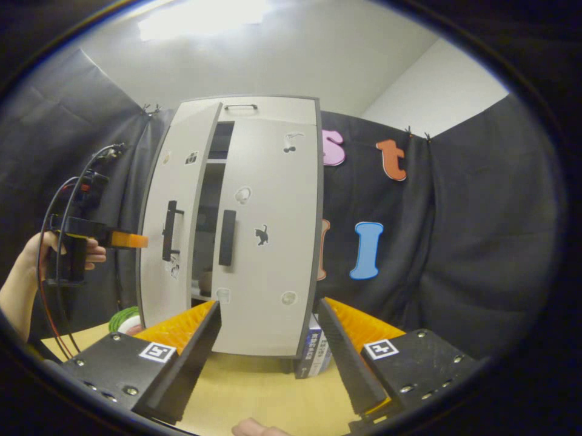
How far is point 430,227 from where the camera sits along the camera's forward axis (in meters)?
0.891

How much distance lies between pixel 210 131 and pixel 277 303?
0.611 m

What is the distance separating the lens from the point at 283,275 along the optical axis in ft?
1.540

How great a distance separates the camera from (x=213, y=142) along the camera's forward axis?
0.707m

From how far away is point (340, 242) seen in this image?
875mm

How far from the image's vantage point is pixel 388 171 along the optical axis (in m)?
0.931

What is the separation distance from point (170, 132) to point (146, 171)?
385 millimetres

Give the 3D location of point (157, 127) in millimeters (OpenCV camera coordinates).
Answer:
(-731, -600, 790)

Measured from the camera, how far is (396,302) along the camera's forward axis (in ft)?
2.821

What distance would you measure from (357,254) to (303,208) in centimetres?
52.0

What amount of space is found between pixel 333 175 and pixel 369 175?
0.203m

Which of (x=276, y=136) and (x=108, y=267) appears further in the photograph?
(x=108, y=267)

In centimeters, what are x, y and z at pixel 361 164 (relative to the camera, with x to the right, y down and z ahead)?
(37.3, -31.5, 92.8)

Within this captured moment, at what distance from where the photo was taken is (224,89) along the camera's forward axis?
5.235 feet

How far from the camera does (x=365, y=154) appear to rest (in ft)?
3.082

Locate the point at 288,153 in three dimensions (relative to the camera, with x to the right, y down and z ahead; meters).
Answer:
(-0.002, -0.205, 0.516)

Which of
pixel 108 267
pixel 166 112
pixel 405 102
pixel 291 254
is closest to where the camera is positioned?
pixel 291 254

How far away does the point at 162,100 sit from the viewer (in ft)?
4.924

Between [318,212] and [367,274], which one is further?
[367,274]

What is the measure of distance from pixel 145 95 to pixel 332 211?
244.5 cm

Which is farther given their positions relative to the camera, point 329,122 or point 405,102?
point 405,102

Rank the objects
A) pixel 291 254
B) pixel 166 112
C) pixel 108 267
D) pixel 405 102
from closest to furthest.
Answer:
pixel 291 254 → pixel 108 267 → pixel 166 112 → pixel 405 102

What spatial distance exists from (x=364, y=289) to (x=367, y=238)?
0.286 meters
